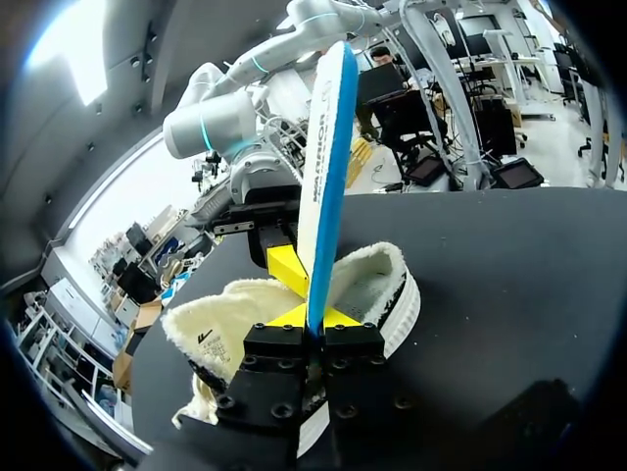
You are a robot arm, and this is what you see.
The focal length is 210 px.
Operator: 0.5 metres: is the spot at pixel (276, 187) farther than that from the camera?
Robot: no
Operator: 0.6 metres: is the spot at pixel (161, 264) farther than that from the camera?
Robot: yes
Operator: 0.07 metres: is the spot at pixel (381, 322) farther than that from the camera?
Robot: yes
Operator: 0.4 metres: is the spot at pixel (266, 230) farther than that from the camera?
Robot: no
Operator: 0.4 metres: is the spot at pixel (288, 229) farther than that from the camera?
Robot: no
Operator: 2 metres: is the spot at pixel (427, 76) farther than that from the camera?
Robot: no
